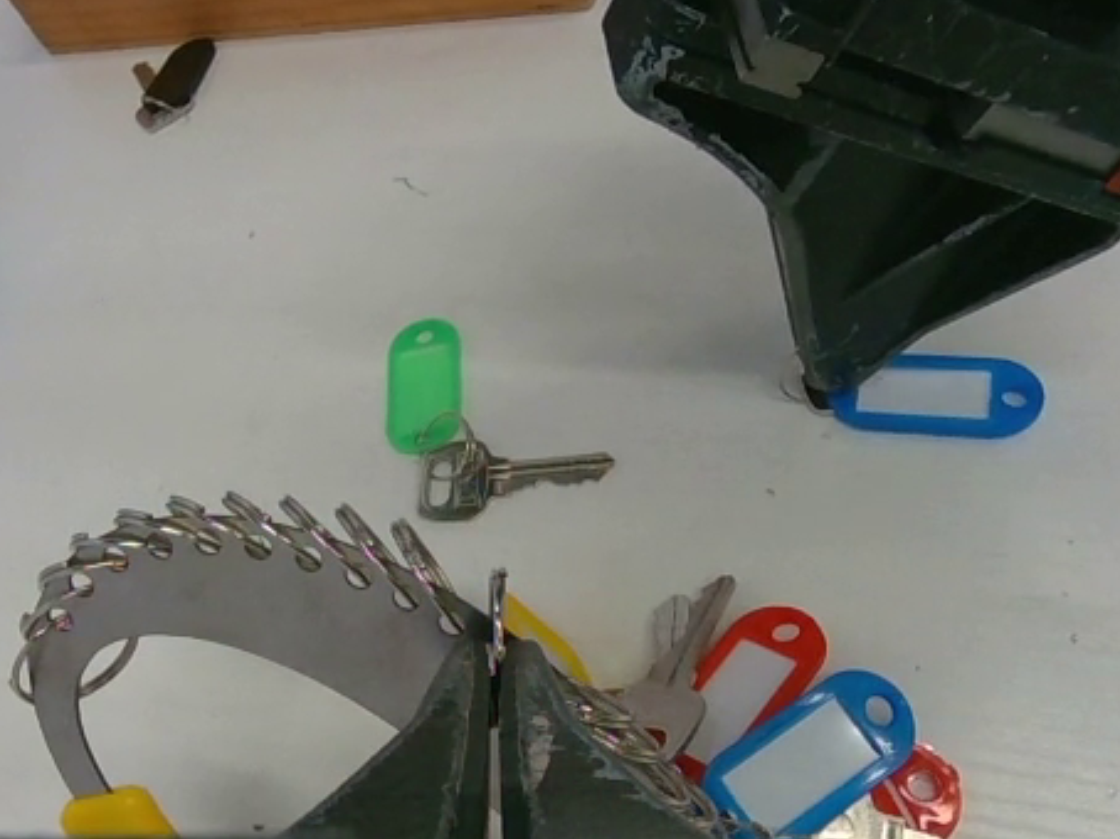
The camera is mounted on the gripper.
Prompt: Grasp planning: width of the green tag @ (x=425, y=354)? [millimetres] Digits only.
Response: 21

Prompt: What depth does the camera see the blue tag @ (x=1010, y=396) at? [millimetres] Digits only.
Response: 227

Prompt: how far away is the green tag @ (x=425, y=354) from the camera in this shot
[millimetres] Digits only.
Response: 280

